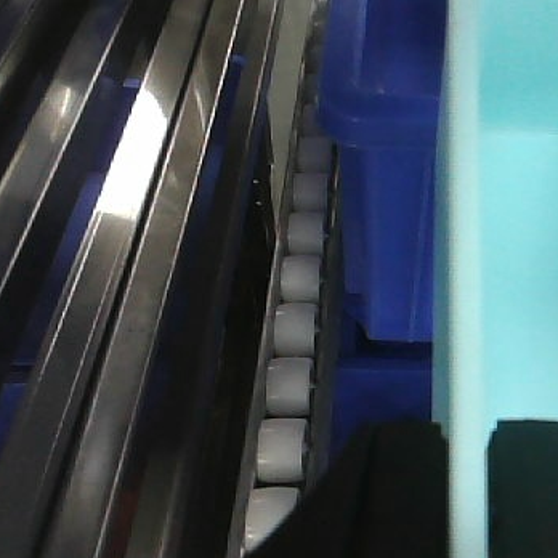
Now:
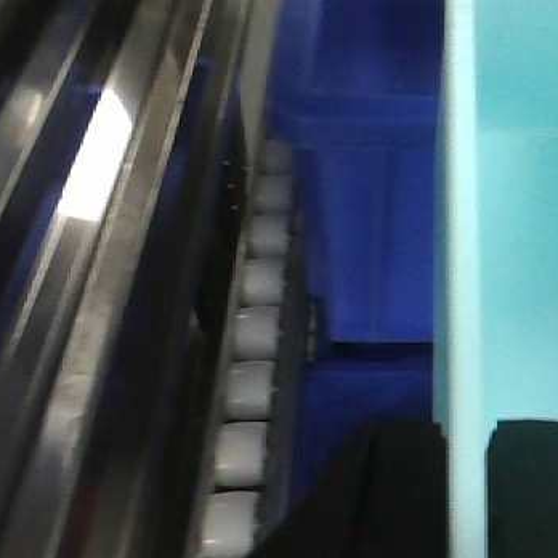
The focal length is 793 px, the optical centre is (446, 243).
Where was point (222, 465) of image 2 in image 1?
[261, 461]
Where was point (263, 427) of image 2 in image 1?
[302, 423]
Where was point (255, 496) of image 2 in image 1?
[294, 491]
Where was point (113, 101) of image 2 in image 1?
[148, 98]
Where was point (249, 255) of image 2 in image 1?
[286, 252]
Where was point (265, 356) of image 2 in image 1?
[303, 353]
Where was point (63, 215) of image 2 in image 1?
[102, 211]
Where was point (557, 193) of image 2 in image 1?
out of view
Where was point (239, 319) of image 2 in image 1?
[277, 316]
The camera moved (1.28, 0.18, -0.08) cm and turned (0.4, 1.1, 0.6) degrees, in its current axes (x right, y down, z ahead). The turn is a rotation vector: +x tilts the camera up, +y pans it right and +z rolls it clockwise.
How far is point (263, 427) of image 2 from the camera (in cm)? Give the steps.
In image 1: (302, 423)
Lens distortion: small
Corrected for the turn = (302, 423) rotated by (-0.4, -1.1, -0.6) degrees = (288, 431)
Disparity in x = 288 - 263 = 25 px
Pixels from centre = 288 - 446 = -158 px
Depth = (focal length * move right - pixels from centre * move ahead) / disparity = (793 * 1.28 - (-158) * (-0.08)) / 25 = (1015.04 - 12.64) / 25 = 1002.4 / 25 = 40.1 cm
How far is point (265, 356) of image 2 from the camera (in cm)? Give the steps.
In image 1: (303, 353)
Lens distortion: small
Corrected for the turn = (303, 353) rotated by (-0.4, -1.1, -0.6) degrees = (288, 361)
Disparity in x = 288 - 265 = 23 px
Pixels from centre = 288 - 446 = -158 px
Depth = (focal length * move right - pixels from centre * move ahead) / disparity = (793 * 1.28 - (-158) * (-0.08)) / 23 = (1015.04 - 12.64) / 23 = 1002.4 / 23 = 43.6 cm
